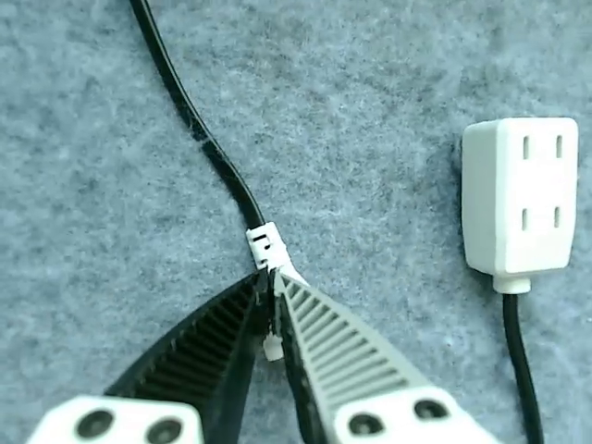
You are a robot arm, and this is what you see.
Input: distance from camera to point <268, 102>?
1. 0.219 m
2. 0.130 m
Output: 2.
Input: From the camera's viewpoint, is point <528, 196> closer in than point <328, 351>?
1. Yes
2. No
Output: 2.
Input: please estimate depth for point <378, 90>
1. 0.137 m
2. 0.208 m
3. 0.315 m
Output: 1.
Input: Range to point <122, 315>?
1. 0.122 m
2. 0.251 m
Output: 1.
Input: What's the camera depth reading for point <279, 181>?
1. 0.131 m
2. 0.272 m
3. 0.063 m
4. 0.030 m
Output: 1.
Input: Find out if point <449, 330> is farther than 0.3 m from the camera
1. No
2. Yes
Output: 1.
